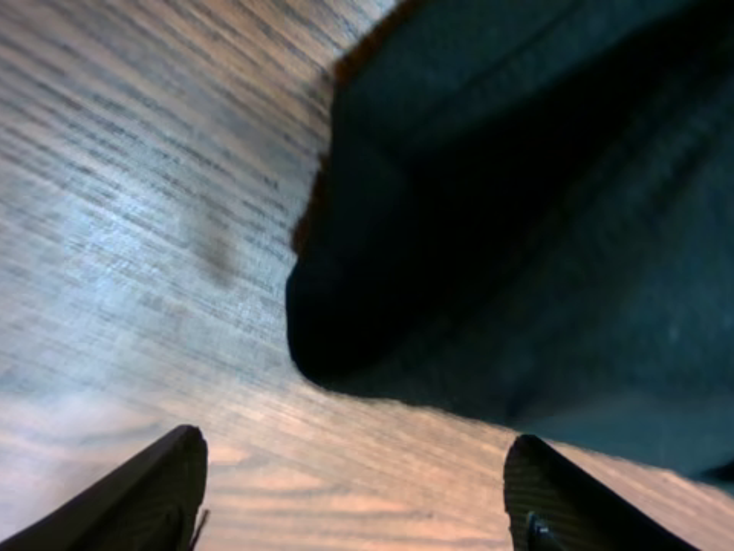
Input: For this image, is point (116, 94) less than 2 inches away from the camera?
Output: no
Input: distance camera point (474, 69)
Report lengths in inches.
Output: approximately 3.3 inches
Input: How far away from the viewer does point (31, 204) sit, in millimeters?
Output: approximately 94 millimeters
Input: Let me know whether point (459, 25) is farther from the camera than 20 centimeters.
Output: no
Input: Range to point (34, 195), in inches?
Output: approximately 3.7 inches
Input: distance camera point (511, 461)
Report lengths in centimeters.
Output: approximately 9.5 centimeters
